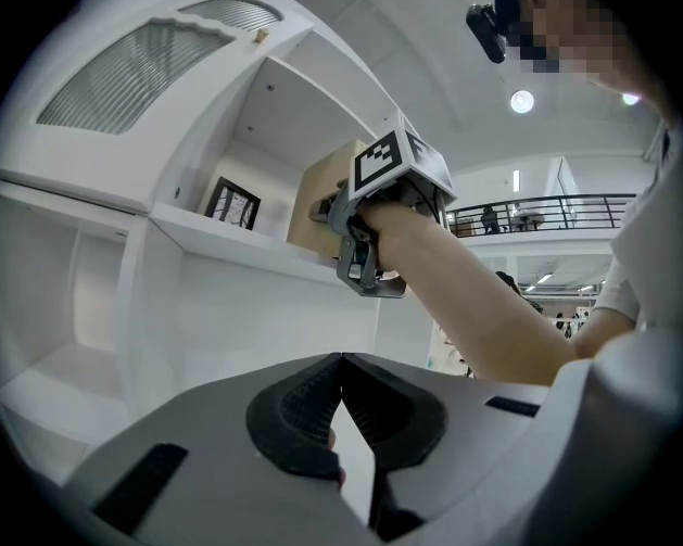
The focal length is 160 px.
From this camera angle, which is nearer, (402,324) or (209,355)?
(209,355)

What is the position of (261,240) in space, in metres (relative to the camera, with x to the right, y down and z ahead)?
(-0.081, -0.033, 0.155)

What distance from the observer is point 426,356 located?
1.690 feet

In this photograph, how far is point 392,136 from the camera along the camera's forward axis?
12.2 cm

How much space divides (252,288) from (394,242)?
34.7 centimetres

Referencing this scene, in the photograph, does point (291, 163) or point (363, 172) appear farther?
point (291, 163)

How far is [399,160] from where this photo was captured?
0.368 ft

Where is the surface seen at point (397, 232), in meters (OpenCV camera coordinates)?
(0.052, -0.037, 0.145)

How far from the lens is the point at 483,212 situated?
324.4 centimetres

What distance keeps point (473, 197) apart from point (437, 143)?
1718 millimetres

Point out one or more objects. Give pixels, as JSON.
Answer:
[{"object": "book", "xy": [316, 198]}]

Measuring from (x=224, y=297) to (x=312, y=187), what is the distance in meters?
0.31

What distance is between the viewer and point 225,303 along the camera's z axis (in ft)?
1.05

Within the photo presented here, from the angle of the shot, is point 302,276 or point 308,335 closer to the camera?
point 302,276

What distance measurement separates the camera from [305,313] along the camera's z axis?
1.505 feet

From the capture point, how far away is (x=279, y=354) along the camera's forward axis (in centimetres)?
39.8

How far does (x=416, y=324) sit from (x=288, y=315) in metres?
0.46

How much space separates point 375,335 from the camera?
26.48 inches
